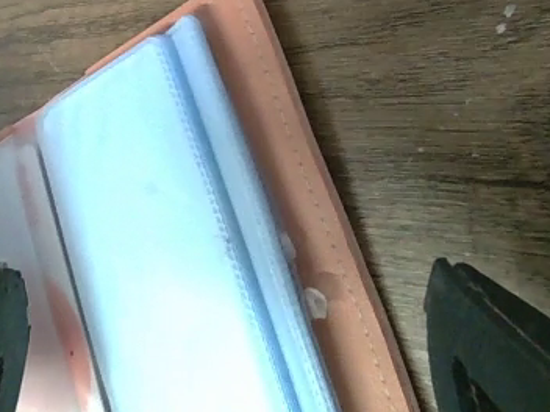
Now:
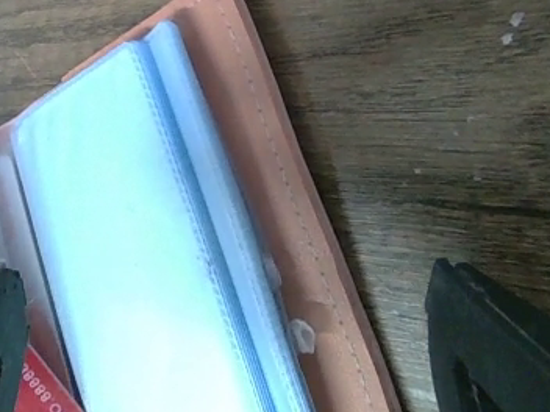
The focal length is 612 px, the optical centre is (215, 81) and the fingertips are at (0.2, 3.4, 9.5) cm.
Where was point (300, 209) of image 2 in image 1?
[313, 188]
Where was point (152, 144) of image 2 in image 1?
[174, 131]
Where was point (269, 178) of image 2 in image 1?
[284, 159]
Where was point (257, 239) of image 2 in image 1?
[272, 215]
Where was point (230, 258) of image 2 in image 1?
[247, 234]
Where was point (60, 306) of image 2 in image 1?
[81, 286]
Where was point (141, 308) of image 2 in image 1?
[163, 285]
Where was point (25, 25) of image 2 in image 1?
[48, 22]
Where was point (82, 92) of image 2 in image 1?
[106, 85]
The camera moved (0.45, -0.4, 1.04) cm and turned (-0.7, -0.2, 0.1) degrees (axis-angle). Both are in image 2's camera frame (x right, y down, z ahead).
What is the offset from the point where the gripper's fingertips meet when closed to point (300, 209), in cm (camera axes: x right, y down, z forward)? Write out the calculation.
Same point in image 1: (313, 188)
Lens distortion: small
Without the rotation = (313, 188) rotated by (0.7, 0.2, -0.1) degrees = (315, 180)
Shift in y = 180 - 209 = -29 px
Pixels from centre = 180 - 81 = 99 px
Depth = (focal length * move down - pixels from centre * move ahead) / shift = (612 * (-0.4) - 99 * 1.04) / (-29) = (-244.8 - 102.96) / (-29) = -347.76 / (-29) = 12.0 cm
Right of the camera = (x - centre x) * depth / focal length = (300 - 215) * 12.0 / 612 = 1.7 cm
Down from the camera = (y - centre y) * depth / focal length = (209 - 81) * 12.0 / 612 = 2.5 cm
From the fingertips = (right, down, depth) - fingertips = (1.7, 2.5, 12.0) - (0.2, 3.4, 9.5) = (1.5, -0.9, 2.5) cm
If I closed now, would that point be between the fingertips? no
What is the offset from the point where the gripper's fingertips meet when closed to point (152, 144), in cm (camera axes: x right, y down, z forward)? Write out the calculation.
Same point in image 1: (174, 131)
Lens distortion: small
Without the rotation = (174, 131) rotated by (0.7, 0.2, -0.1) degrees = (176, 124)
Shift in x = 176 - 152 = 24 px
Pixels from centre = 176 - 215 = -39 px
Depth = (focal length * move right - pixels from centre * move ahead) / shift = (612 * 0.45 - (-39) * 1.04) / 24 = (275.4 - (-40.56)) / 24 = 315.96 / 24 = 13.2 cm
Right of the camera = (x - centre x) * depth / focal length = (152 - 215) * 13.2 / 612 = -1.4 cm
Down from the camera = (y - centre y) * depth / focal length = (144 - 81) * 13.2 / 612 = 1.4 cm
From the fingertips = (right, down, depth) - fingertips = (-1.4, 1.4, 13.2) - (0.2, 3.4, 9.5) = (-1.6, -2.0, 3.7) cm
If I closed now, would that point be between the fingertips? no
